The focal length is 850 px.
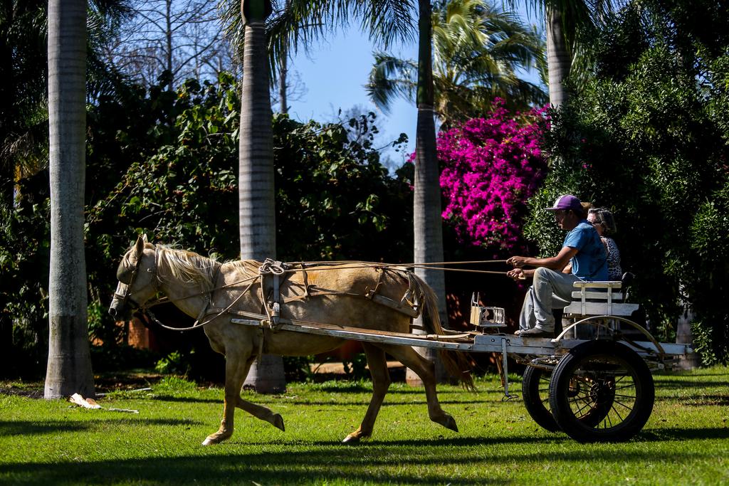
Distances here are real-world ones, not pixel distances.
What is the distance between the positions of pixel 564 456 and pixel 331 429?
11.6 ft

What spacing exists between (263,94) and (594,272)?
7.03m

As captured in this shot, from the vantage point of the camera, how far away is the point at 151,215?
616 inches

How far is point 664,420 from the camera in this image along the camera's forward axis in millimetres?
9672

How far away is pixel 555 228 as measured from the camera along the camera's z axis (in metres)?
12.3

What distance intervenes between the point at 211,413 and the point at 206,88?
8.18 meters

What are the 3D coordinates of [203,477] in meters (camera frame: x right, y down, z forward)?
(-1.20, 1.75, 6.33)

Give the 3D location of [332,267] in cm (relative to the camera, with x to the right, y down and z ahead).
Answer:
(-33, 26, 889)

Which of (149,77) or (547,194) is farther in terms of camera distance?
(149,77)

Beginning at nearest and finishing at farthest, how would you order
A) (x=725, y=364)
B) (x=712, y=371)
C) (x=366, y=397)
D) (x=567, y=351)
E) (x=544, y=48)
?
1. (x=567, y=351)
2. (x=725, y=364)
3. (x=366, y=397)
4. (x=712, y=371)
5. (x=544, y=48)

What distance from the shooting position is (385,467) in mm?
6758

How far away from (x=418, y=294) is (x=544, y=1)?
257 inches

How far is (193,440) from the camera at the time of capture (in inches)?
348

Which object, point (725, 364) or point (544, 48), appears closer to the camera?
point (725, 364)

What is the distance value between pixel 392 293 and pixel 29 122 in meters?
11.7

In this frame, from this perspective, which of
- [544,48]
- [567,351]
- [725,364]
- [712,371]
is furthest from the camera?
[544,48]

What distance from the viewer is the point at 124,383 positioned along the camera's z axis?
1677cm

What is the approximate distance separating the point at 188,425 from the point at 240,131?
5236mm

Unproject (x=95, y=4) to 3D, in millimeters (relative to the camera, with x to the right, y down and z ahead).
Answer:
(-5665, -5014, 17781)

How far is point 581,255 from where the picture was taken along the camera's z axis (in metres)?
8.32

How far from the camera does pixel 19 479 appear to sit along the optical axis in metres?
6.32

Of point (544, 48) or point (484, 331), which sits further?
point (544, 48)

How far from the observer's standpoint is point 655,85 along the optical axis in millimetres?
10625
